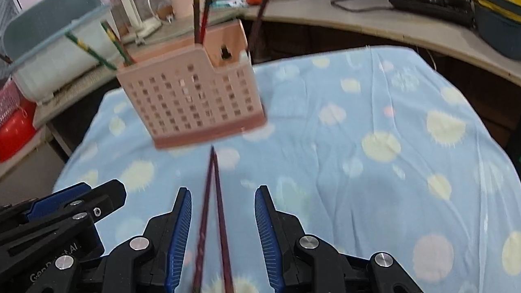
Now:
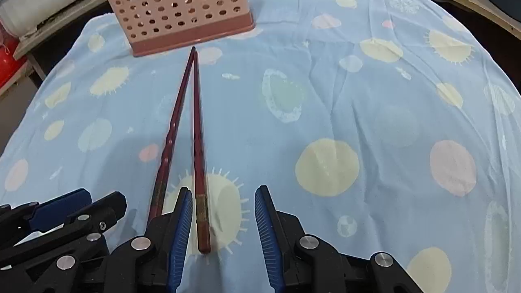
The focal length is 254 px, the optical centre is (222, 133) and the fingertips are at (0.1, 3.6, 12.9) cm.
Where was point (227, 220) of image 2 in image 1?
out of view
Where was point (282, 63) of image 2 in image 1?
[292, 168]
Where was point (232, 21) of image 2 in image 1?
[246, 119]
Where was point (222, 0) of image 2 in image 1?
[237, 102]
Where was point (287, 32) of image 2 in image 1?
[297, 131]
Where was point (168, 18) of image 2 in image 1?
[187, 118]
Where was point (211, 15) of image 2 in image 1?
[227, 115]
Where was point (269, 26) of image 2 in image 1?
[280, 123]
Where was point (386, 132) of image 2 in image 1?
[378, 232]
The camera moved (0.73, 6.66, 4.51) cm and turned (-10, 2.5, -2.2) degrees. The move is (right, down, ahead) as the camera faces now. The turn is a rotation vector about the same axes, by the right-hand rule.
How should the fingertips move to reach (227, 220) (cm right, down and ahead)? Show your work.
Match in image 1: out of view, so can't triangulate
Depth by eye ≈ 15.6 cm
Right of the camera ≈ 0.3 cm
Down from the camera ≈ 5.6 cm
From the fingertips = (right, down, depth) - fingertips = (0.3, 5.6, 15.6) - (0.1, 3.6, 12.9) = (0.2, 2.0, 2.7) cm
Between the fingers? no
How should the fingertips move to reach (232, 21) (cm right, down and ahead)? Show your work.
Match in image 1: (246, 119)
Lens distortion: too large to triangulate
Depth by eye ≈ 31.1 cm
Right of the camera ≈ 1.3 cm
Down from the camera ≈ -14.7 cm
From the fingertips = (right, down, depth) - fingertips = (1.3, -14.7, 31.1) - (0.1, 3.6, 12.9) = (1.2, -18.3, 18.2) cm
Between the fingers? no
